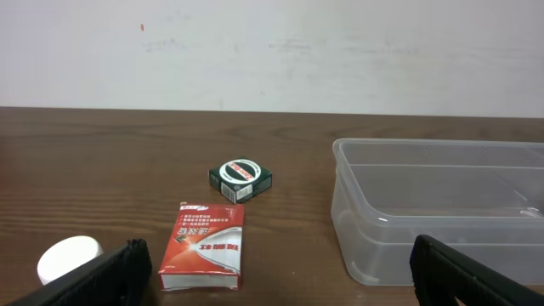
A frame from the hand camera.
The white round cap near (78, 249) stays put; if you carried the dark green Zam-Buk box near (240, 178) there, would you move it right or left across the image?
left
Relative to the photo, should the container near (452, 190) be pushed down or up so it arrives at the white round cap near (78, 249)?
down
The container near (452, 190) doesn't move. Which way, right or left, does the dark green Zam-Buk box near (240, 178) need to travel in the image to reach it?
right
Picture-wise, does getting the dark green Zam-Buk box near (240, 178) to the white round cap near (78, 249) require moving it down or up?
down
